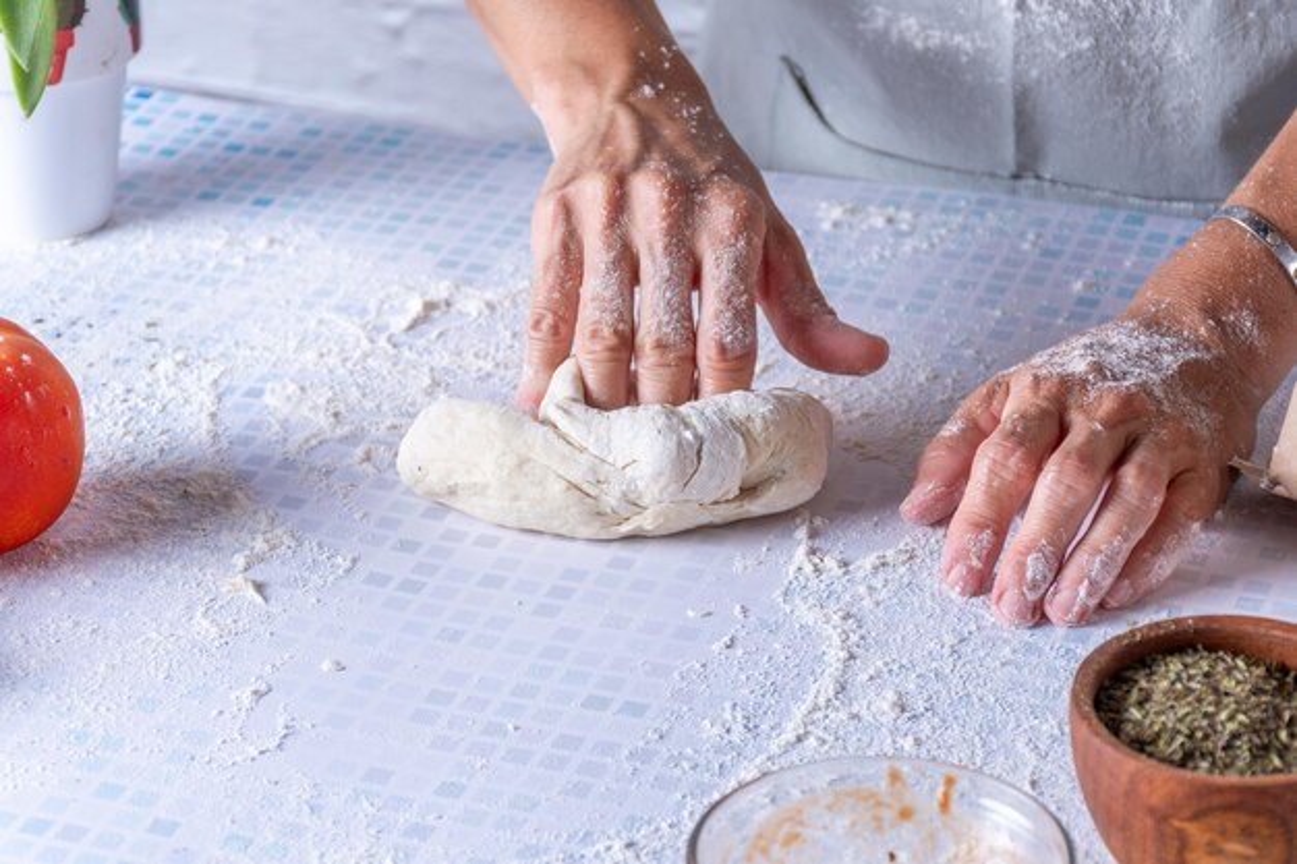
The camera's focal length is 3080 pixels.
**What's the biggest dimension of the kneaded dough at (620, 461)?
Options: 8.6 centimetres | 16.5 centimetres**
16.5 centimetres

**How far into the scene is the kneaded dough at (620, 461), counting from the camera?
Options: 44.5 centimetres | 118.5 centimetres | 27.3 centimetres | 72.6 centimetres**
118.5 centimetres

